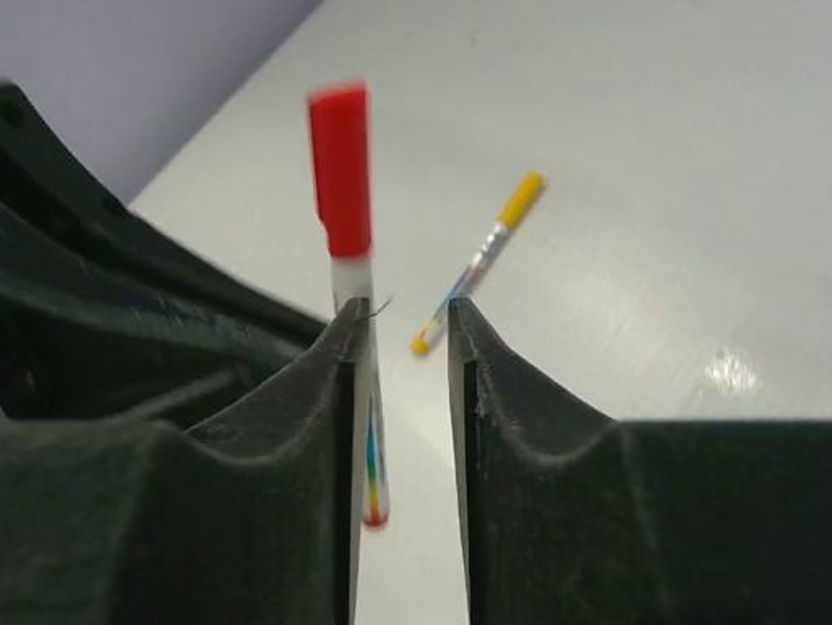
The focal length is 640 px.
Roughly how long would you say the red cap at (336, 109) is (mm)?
My estimate is 39 millimeters.
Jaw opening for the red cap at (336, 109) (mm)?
Something like 12 millimeters.
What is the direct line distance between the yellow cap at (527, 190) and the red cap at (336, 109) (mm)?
About 301 millimeters, straight-line.
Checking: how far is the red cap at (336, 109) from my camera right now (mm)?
Somewhere near 133 millimeters.
